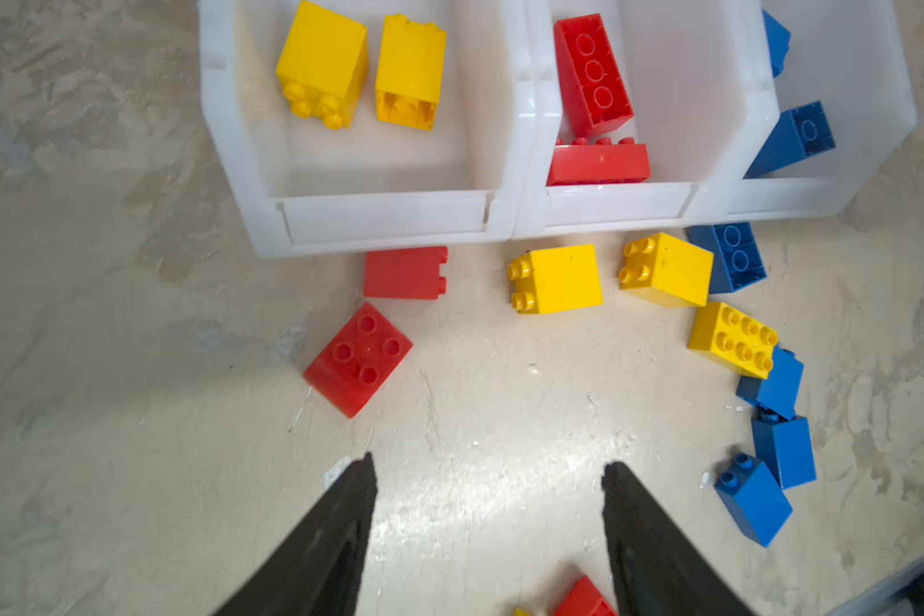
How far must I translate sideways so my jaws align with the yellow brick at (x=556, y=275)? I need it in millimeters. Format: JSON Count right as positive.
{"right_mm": 33}
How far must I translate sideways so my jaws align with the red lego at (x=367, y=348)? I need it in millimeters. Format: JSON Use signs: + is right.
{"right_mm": -61}
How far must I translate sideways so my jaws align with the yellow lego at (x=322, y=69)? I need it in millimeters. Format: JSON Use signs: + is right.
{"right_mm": -81}
